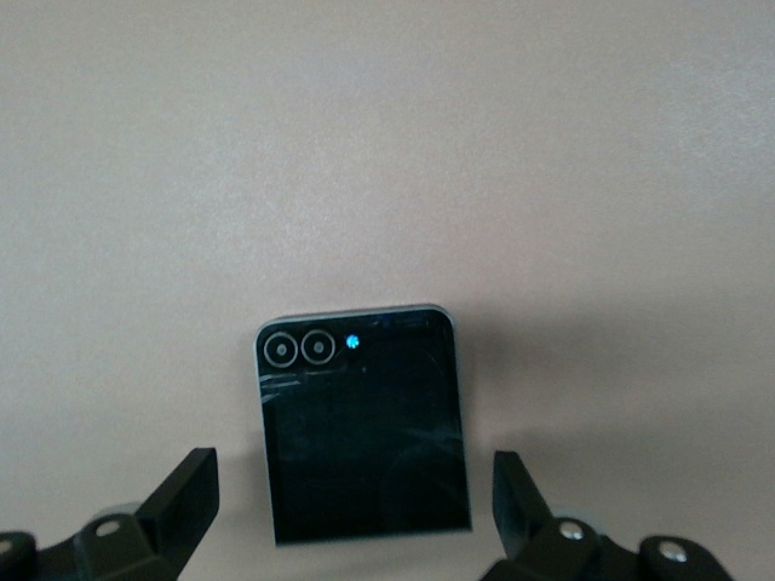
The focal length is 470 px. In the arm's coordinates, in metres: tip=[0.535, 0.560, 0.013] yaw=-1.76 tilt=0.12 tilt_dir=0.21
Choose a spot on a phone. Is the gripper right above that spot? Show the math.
Phone: at (359, 390)
Going straight down, the gripper lands at: (361, 457)
Error right in the picture ≈ -0.001 m
Error up in the picture ≈ 0.025 m
Picture right, in the arm's axes = (cos(yaw), sin(yaw)) = (cos(-1.76), sin(-1.76)) = (-0.188, -0.982)
Picture up, in the arm's axes = (-sin(yaw), cos(yaw)) = (0.982, -0.188)
Move = error right × picture right + error up × picture up = -0.001 × (-0.188, -0.982) + 0.025 × (0.982, -0.188) = (0.025, -0.004) m
Goal = tip + move = (0.535, 0.560) + (0.025, -0.004) = (0.560, 0.556) m
Length of the move = √(0.025² + (-0.004)²) = 0.025 m
Lined up (within 0.02 m)? 0.025 ≥ 0.02, so no
